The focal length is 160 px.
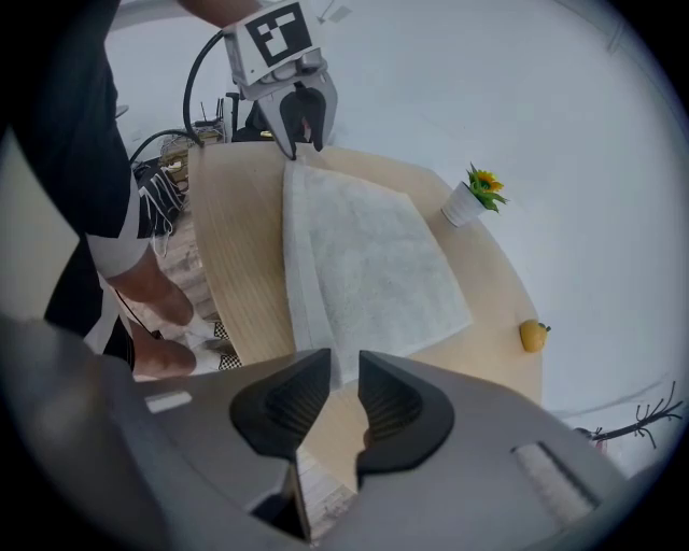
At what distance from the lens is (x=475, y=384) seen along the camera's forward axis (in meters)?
0.052

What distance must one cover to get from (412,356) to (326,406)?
0.322ft

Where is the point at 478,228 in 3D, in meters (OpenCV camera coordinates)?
(0.560, -0.182, 0.566)

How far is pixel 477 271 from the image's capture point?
1.103ft

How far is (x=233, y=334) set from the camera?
0.334 feet

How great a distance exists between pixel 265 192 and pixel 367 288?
17.3cm

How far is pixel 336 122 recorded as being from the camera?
1.125 meters

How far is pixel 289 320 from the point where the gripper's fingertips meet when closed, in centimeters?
4.6

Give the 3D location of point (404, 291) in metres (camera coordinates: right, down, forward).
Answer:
(0.070, 0.024, 0.191)

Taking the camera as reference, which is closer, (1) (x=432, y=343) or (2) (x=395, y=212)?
(1) (x=432, y=343)

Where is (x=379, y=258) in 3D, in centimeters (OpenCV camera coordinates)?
(4.1, -1.6, 19.9)

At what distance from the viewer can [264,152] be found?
0.224 m

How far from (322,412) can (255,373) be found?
7.1cm

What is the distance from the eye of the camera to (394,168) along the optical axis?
44.1 cm

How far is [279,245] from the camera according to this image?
0.154 metres

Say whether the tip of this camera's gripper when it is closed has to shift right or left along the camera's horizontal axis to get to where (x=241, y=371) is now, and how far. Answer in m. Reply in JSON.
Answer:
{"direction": "left", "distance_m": 0.045}

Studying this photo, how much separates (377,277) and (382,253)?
0.134ft

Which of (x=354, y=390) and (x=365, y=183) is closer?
(x=354, y=390)

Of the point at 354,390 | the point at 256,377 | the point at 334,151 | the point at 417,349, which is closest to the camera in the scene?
the point at 256,377

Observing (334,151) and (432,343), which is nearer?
(432,343)

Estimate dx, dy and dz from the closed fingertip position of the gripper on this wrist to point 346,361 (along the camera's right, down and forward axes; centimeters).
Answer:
(0.7, 2.6, 2.5)

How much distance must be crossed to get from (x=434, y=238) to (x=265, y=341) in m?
0.334

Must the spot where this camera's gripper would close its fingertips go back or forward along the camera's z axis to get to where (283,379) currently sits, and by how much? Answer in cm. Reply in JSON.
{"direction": "back", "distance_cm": 4.2}

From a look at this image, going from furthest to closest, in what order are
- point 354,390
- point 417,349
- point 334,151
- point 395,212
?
point 334,151 > point 395,212 > point 417,349 > point 354,390

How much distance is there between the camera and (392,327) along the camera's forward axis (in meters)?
0.157

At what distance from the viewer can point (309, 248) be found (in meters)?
0.161

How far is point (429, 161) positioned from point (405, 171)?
1.615ft
